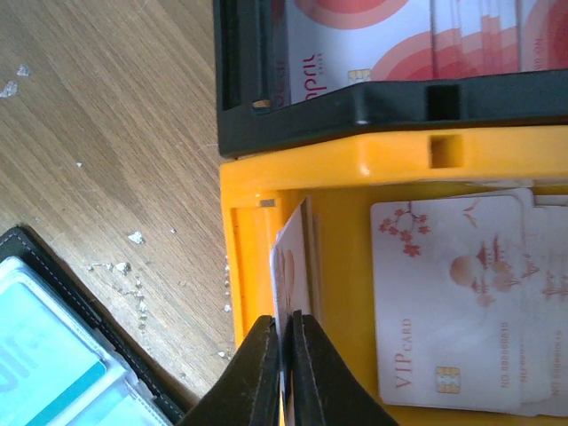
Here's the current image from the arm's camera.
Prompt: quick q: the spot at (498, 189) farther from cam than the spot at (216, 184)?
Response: No

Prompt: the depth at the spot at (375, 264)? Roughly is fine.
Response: Its depth is about 14 centimeters.

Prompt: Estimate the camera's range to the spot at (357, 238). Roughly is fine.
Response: Depth: 14 centimeters.

